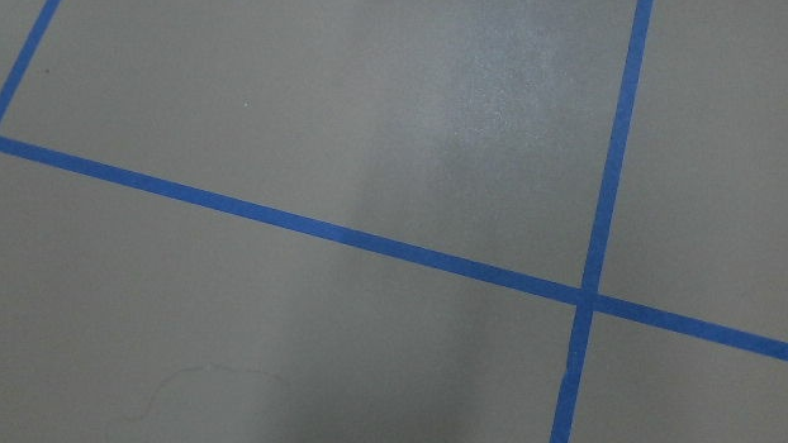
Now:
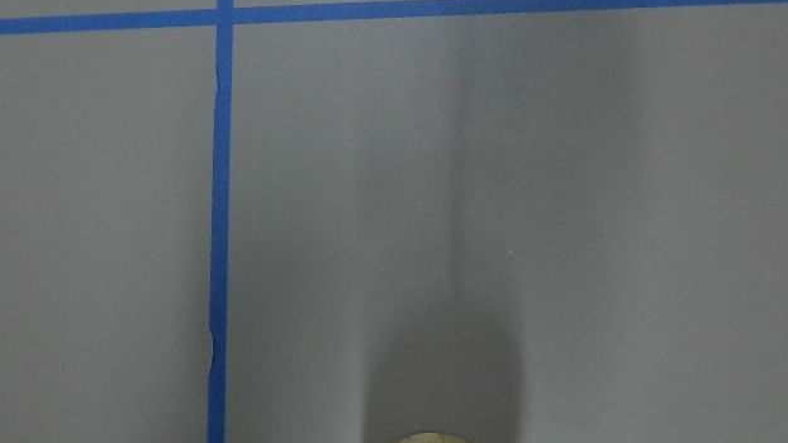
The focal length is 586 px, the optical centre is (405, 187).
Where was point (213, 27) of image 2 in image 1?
[573, 307]
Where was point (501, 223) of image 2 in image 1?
out of view
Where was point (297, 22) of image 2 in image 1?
[657, 327]
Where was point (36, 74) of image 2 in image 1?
[381, 299]
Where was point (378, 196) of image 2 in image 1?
out of view
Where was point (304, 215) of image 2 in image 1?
out of view
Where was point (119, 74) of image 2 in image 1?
[467, 326]
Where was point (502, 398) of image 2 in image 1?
out of view
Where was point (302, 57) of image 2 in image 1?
[657, 365]
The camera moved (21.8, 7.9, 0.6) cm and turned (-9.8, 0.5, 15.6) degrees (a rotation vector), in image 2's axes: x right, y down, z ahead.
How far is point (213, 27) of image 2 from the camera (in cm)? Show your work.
Same point in image 1: (573, 307)
Lens distortion: small
Corrected for the turn = (573, 307) rotated by (9.8, -0.5, -15.6) degrees = (578, 158)
Disparity in x = 578 - 213 = 365 px
Pixels from centre = 578 - 405 = 173 px
Depth = (focal length * move right - pixels from centre * move ahead) / disparity = (586 * 21.8 - 173 * 0.6) / 365 = (12774.8 - 103.8) / 365 = 12671 / 365 = 34.7 cm
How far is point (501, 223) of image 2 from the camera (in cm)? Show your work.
Same point in image 1: out of view, so can't triangulate
Estimated depth ~ 32.7 cm
